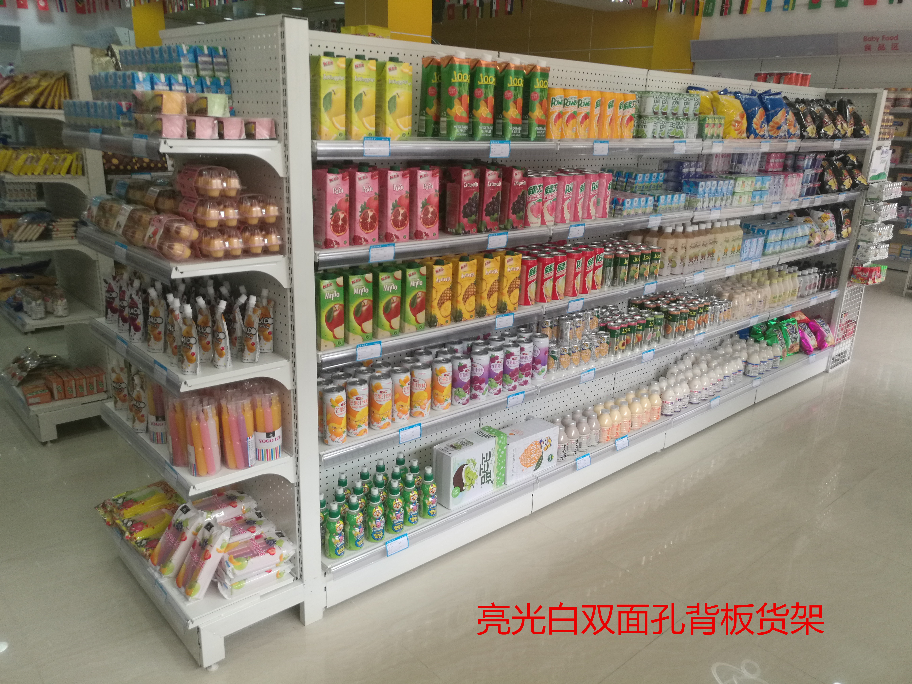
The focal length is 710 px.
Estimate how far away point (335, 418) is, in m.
2.050
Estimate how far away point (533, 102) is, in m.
2.244
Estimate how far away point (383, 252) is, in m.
1.965
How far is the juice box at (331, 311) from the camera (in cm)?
198.7
